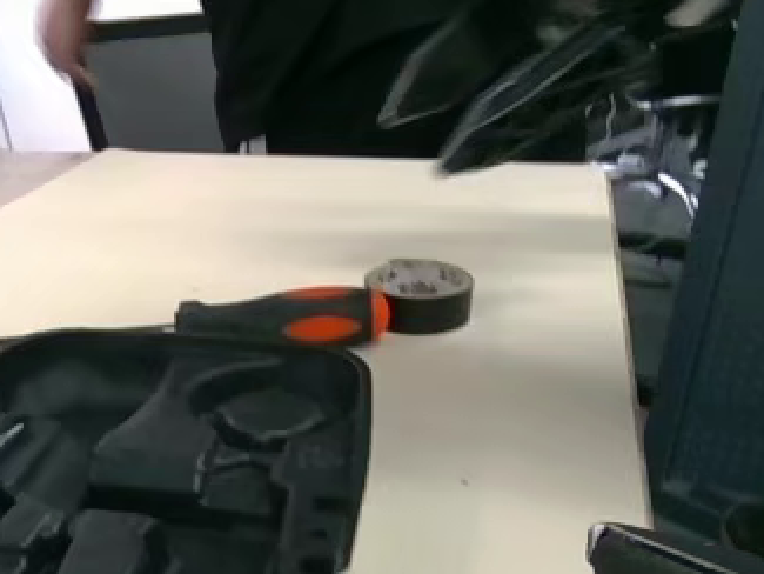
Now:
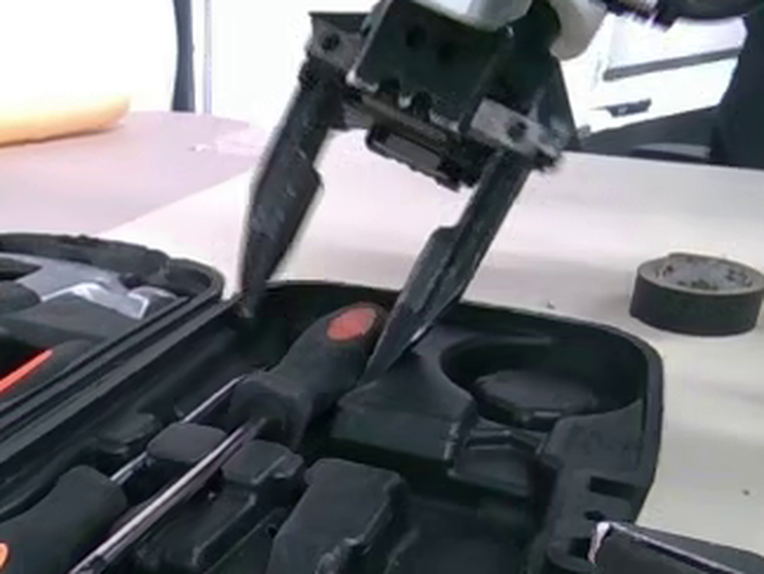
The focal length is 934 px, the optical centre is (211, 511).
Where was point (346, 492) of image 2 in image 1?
[106, 543]
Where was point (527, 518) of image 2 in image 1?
[271, 537]
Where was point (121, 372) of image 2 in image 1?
out of view
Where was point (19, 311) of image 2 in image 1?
out of view
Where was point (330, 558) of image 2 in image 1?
out of view
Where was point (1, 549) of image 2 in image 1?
out of view
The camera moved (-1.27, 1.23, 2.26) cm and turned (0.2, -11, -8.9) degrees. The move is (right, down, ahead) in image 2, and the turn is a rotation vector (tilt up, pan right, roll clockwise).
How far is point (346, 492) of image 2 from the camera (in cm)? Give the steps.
Same point in image 1: (106, 543)
Lens distortion: small
With the camera's turn undone = (106, 543) rotated by (-0.2, 11, 8.9) degrees = (281, 543)
Shift in x = 281 - 346 = -65 px
Pixels from centre = 281 - 211 = 70 px
Depth = (focal length × move right - pixels from centre × move ahead) / shift = (934 × (-1.27) - 70 × 2.26) / (-65) = (-1186.18 - 158.2) / (-65) = -1344.38 / (-65) = 20.7 cm
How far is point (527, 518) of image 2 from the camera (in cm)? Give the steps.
Same point in image 1: (271, 537)
Lens distortion: small
With the camera's turn undone = (271, 537) rotated by (-0.2, 11, 8.9) degrees = (450, 565)
Shift in x = 450 - 527 = -77 px
Pixels from centre = 450 - 211 = 239 px
Depth = (focal length × move right - pixels from centre × move ahead) / shift = (934 × (-1.27) - 239 × 2.26) / (-77) = (-1186.18 - 540.14) / (-77) = -1726.32 / (-77) = 22.4 cm
